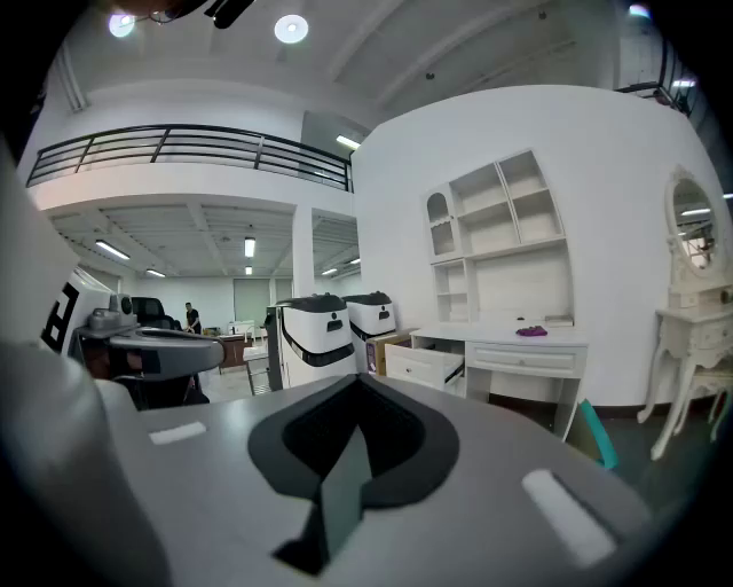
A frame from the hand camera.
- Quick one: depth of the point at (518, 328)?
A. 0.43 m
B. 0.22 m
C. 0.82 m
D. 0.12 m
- C
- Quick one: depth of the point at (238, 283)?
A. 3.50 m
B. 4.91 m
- B
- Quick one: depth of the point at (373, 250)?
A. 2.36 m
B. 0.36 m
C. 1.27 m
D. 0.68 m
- A
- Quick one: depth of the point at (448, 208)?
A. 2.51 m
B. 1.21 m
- B
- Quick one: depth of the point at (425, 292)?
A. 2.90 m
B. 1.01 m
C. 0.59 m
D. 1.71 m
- D
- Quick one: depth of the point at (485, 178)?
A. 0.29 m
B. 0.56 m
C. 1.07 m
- C
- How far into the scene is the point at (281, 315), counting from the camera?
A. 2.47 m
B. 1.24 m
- B
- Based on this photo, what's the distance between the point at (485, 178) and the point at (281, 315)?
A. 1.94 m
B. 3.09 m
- A
